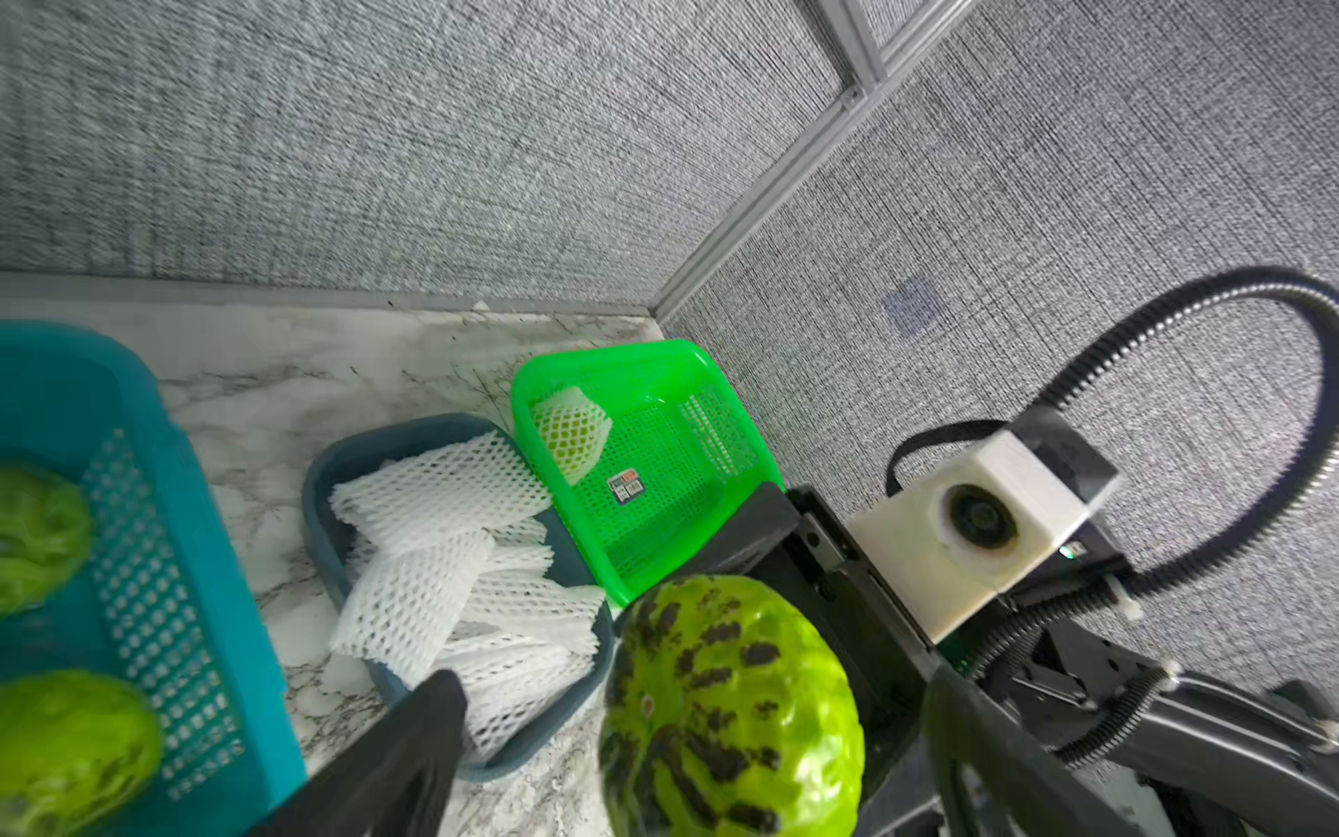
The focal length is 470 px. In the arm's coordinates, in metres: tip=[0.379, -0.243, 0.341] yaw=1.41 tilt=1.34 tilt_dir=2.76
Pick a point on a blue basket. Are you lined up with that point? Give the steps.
Blue basket: pixel (155, 620)
Where the gripper would land if it went straight down: (646, 706)
Offset right in the image ≈ -0.108 m
Offset up in the image ≈ 0.069 m
Image right, in the arm's axes = (cos(yaw), sin(yaw)) = (cos(1.41), sin(1.41)) = (0.160, 0.987)
Image up, in the arm's axes = (-sin(yaw), cos(yaw)) = (-0.987, 0.160)
Move = offset right × image right + offset up × image up = -0.108 × (0.160, 0.987) + 0.069 × (-0.987, 0.160) = (-0.085, -0.096) m
Goal = tip + move = (0.379, -0.243) + (-0.085, -0.096) = (0.294, -0.339) m
Length of the move = √((-0.085)² + (-0.096)²) = 0.128 m
Lined up (within 0.02 m)? 0.128 ≥ 0.02, so no
